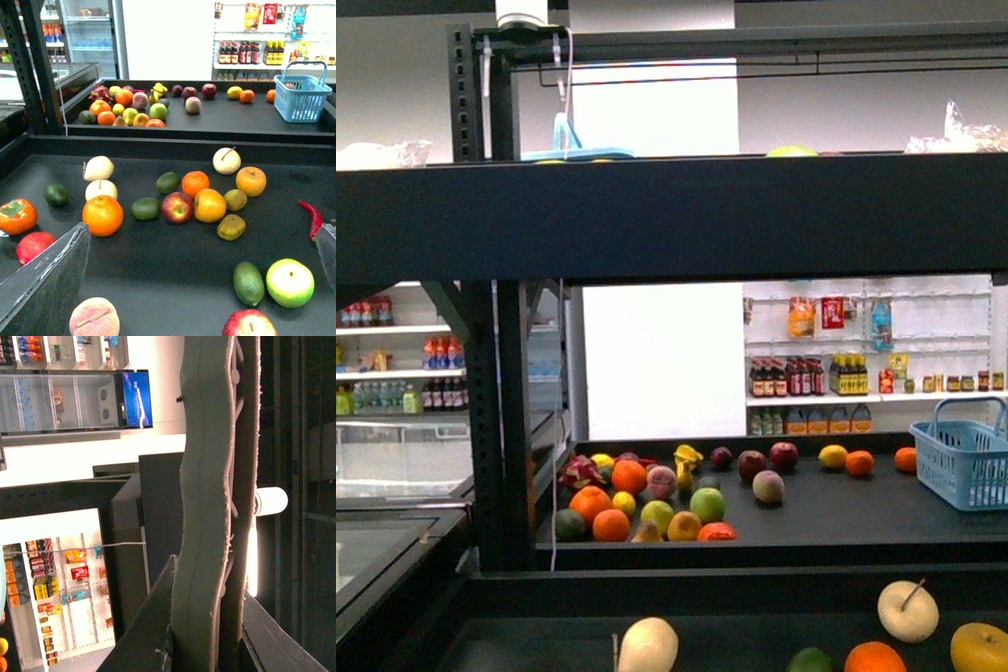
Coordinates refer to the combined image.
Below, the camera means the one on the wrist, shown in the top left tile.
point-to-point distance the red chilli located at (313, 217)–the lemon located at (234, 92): 126.8cm
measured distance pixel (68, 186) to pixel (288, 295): 69.2cm
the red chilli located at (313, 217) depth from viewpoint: 71.5cm
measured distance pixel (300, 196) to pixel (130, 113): 90.3cm
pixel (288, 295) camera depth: 48.8cm
